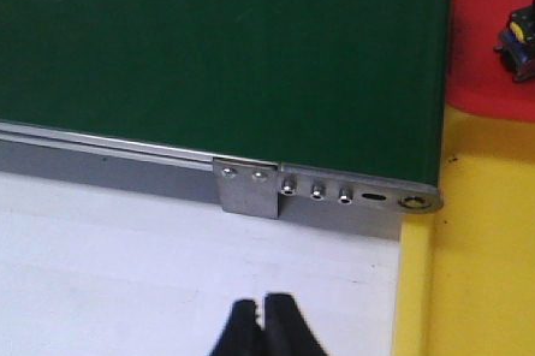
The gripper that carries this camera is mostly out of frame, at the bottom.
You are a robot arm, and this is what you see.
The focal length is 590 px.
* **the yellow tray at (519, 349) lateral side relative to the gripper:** right
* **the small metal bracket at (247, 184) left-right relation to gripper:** left
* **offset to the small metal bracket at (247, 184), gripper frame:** 1.0 cm left, 3.8 cm down, 18.9 cm forward
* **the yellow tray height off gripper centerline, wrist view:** 12.0 cm down
